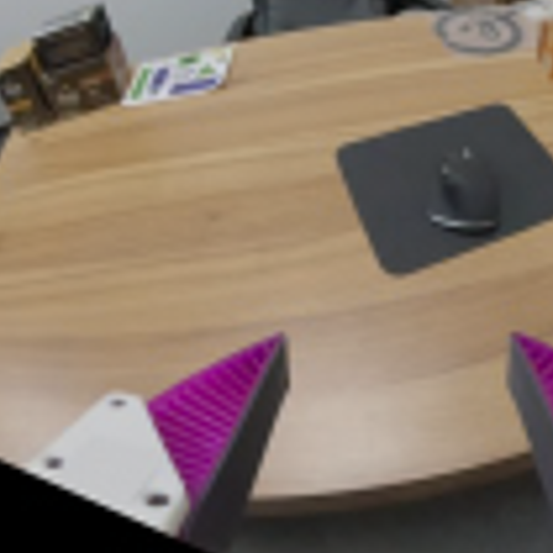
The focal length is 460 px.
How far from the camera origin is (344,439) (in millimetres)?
391

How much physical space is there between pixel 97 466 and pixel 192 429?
0.031 metres

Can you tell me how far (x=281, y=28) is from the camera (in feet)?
3.414

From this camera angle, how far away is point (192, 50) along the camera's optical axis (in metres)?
1.922

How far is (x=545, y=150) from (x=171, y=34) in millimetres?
1839

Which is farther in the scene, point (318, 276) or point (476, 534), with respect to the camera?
point (476, 534)

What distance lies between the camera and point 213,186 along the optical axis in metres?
0.589

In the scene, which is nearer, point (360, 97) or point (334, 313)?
point (334, 313)

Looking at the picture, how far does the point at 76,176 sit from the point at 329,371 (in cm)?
49.8

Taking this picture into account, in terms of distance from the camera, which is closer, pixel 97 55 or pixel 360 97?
pixel 360 97

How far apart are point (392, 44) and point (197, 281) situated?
513 mm

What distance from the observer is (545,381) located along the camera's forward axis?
12.0cm

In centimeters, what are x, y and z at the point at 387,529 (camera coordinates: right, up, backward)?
(21.3, -63.1, -97.8)

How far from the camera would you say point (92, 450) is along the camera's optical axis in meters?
0.097

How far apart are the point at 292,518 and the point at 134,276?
31.95 inches

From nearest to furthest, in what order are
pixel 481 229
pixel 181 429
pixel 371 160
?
pixel 181 429 → pixel 481 229 → pixel 371 160

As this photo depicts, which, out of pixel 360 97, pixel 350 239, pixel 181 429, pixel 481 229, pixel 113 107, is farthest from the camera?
pixel 113 107

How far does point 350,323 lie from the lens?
44.8 cm

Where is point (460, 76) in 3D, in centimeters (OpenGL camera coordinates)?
(27.2, 30.0, -60.8)

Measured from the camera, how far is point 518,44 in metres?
0.624

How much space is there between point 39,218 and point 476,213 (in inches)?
24.14

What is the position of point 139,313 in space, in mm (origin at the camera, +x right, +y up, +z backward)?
(-158, -47, -512)

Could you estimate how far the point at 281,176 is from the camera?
1.879 ft
